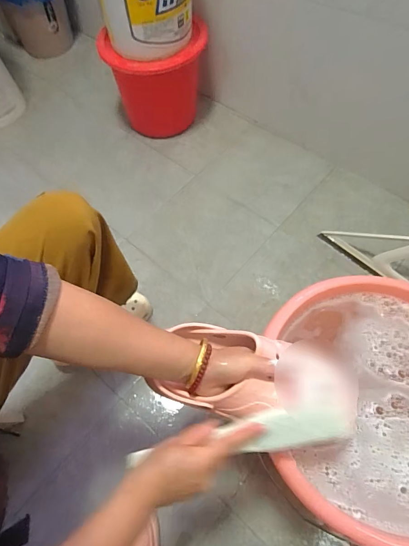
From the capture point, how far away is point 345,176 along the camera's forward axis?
112.5 centimetres

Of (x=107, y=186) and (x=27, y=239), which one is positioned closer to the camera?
(x=27, y=239)

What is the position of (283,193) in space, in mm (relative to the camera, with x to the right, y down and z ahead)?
(233, -237, 1074)

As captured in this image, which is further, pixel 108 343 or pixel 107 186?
pixel 107 186

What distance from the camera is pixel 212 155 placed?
3.770 feet

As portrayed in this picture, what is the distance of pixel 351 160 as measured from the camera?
3.706 ft

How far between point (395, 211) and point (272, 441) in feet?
2.881

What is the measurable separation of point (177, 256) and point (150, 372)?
24.29 inches

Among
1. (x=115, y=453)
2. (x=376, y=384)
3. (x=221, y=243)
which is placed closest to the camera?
(x=376, y=384)

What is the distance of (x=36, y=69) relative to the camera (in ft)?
4.802

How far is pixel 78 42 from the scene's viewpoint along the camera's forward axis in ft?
4.873

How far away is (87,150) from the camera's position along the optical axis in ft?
4.036

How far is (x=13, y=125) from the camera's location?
1276mm

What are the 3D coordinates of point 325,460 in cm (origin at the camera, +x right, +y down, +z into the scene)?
(15.6, 24.5, 46.2)

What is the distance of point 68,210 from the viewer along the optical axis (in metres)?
0.436

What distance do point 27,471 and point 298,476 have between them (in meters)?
0.571

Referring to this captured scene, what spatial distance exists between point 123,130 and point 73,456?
3.386 ft

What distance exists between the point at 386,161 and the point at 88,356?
1.061 metres

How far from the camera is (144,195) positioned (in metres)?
1.074

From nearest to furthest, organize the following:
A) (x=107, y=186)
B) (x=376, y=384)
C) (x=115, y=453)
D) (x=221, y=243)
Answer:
(x=376, y=384), (x=115, y=453), (x=221, y=243), (x=107, y=186)

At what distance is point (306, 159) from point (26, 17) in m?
1.204

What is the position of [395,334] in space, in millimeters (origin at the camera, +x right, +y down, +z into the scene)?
(282, 92, 537)
